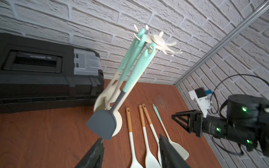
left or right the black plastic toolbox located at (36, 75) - Left.
